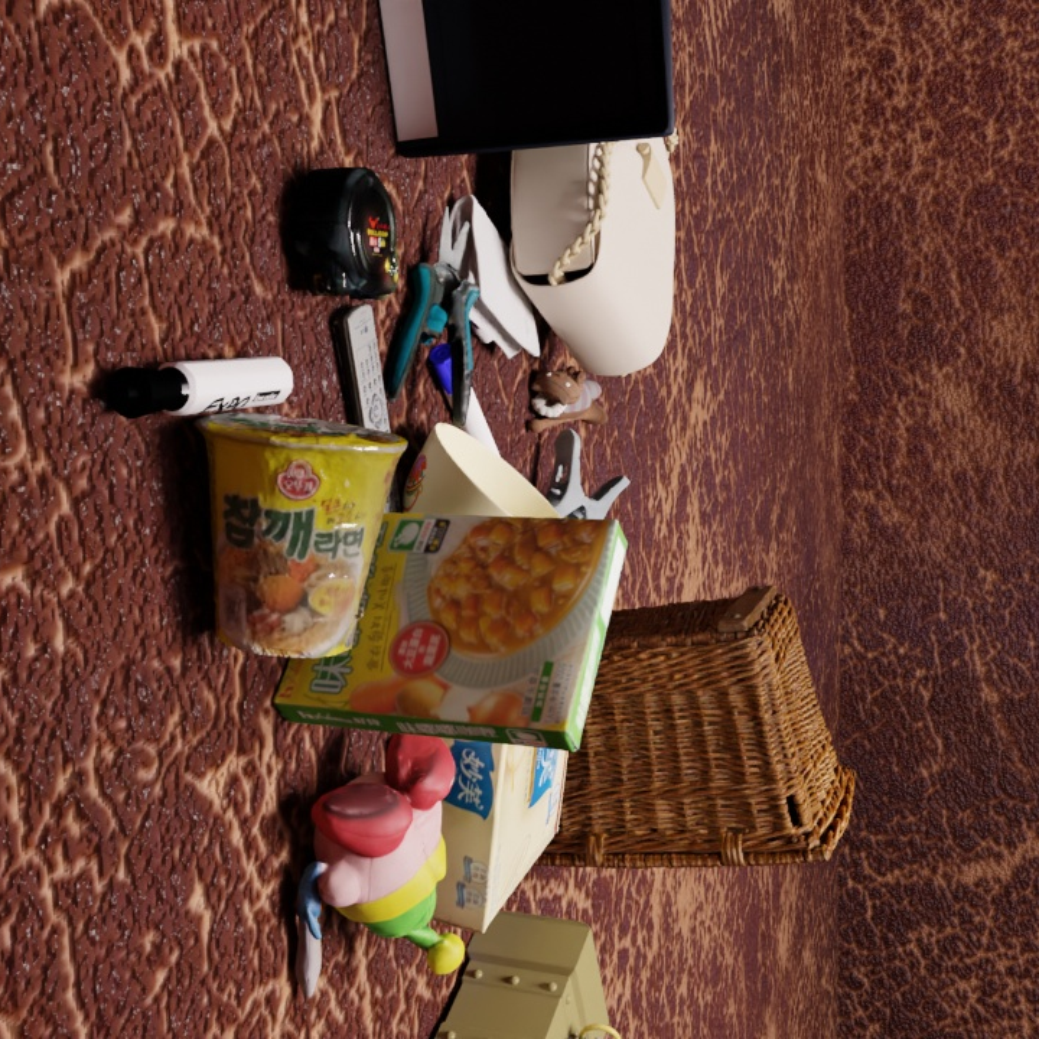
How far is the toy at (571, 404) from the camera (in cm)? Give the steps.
Edge pixels: (529, 402), (604, 402)
Actual size ≈ 6.1 cm
Size in pixels = 604 - 529 = 75 px
Focal length ≈ 1320 px
Depth = focal length × actual size / size in pixels = 1320 × 6.1 / 75 = 107.4 cm
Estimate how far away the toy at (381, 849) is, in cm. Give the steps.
Edge pixels: (420, 736), (435, 975)
Actual size ≈ 13.6 cm
Size in pixels = √((435 - 420)² + (975 - 736)²) = 239 px
Depth = focal length × actual size / size in pixels = 1320 × 13.6 / 239 = 75.1 cm
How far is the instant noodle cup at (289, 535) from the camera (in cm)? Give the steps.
Edge pixels: (301, 418), (301, 657)
Actual size ≈ 11.6 cm
Size in pixels = 657 - 418 = 239 px
Depth = focal length × actual size / size in pixels = 1320 × 11.6 / 239 = 64.1 cm
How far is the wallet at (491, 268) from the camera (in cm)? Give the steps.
Edge pixels: (458, 199), (537, 357)
Actual size ≈ 12.5 cm
Size in pixels = √((537 - 458)² + (357 - 199)²) = 177 px
Depth = focal length × actual size / size in pixels = 1320 × 12.5 / 177 = 93.2 cm
